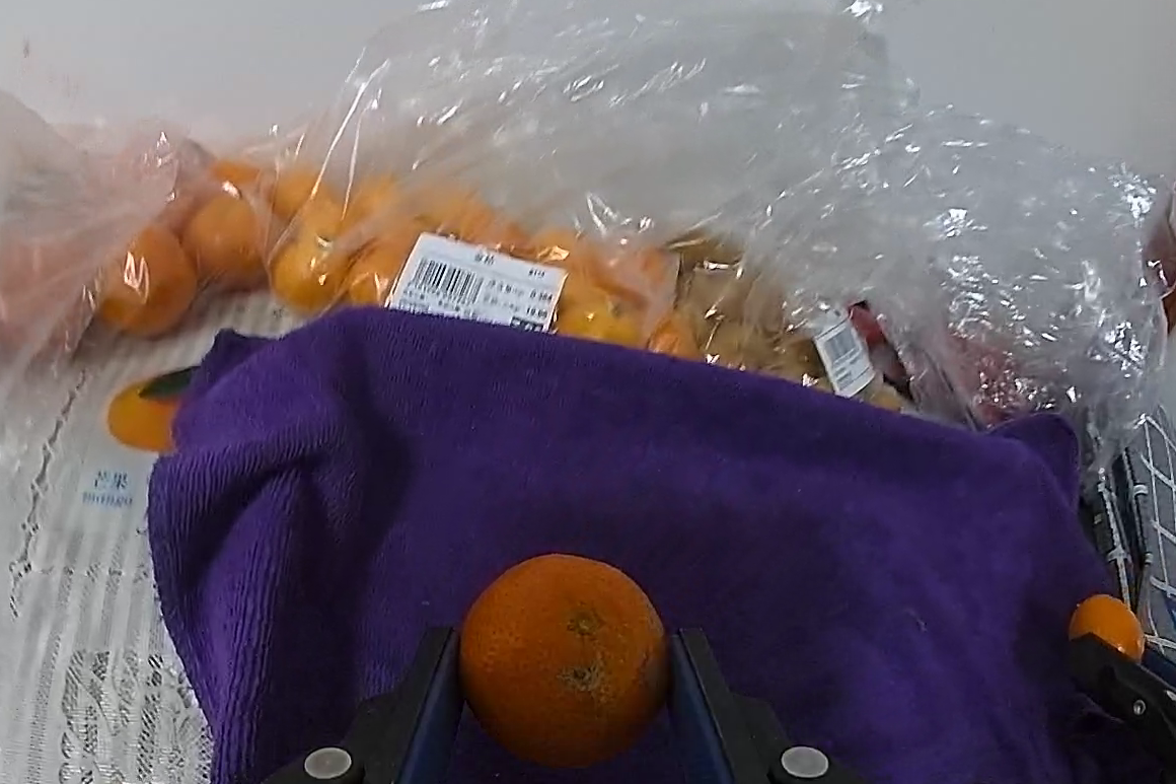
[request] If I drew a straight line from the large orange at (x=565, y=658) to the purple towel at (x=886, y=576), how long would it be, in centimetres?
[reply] 15.9 cm
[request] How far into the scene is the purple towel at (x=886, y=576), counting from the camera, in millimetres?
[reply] 207 mm
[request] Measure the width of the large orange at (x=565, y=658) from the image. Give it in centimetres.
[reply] 3.7 cm
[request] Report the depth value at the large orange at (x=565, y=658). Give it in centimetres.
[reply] 10.3 cm
